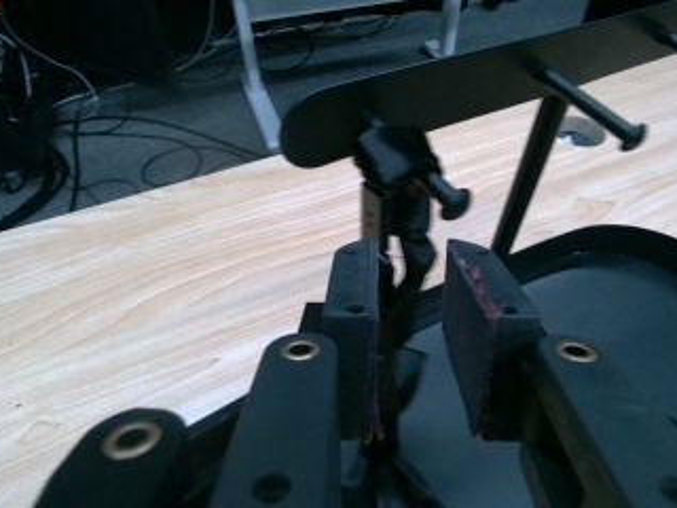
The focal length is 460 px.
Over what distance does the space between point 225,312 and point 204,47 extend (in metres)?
1.671

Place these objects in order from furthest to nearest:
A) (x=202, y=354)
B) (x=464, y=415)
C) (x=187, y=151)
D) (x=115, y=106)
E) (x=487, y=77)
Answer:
(x=115, y=106) > (x=187, y=151) > (x=202, y=354) > (x=464, y=415) > (x=487, y=77)

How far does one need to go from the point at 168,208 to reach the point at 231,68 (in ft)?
4.952

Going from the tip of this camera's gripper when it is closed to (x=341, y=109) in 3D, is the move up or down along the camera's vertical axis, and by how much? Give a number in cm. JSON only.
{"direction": "up", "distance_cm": 4.5}

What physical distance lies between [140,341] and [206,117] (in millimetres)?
1363

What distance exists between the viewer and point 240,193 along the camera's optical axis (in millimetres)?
385

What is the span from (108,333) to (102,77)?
1.602 metres

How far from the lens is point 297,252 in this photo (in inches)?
13.51

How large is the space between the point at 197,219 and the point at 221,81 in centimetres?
145.5

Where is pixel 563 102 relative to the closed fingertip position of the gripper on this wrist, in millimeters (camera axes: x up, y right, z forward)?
(69, 75, 67)

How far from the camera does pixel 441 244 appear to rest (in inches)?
13.52

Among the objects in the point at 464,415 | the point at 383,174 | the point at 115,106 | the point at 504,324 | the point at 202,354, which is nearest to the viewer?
the point at 504,324

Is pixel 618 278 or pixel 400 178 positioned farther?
pixel 618 278

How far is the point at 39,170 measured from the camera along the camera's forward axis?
1.350 m

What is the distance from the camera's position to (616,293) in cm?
30.6

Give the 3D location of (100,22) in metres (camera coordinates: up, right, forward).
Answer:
(0.672, -0.688, 1.367)

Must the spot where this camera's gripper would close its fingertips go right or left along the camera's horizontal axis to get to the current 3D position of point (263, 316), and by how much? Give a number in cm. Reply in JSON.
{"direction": "left", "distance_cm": 6.6}

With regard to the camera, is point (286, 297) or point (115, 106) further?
point (115, 106)

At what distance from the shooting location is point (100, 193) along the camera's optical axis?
4.303ft

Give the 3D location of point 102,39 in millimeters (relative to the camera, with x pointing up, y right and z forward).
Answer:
(646, -708, 1417)

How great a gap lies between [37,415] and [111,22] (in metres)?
1.396

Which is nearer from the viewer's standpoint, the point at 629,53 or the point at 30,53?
the point at 629,53

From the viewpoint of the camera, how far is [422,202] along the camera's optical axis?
0.356 ft

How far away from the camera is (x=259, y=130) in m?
1.480

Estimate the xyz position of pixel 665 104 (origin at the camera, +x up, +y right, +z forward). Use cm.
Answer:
(15.4, 33.7, 45.0)

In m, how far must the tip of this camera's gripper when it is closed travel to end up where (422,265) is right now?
0.009

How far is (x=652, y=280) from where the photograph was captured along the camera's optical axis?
12.22 inches
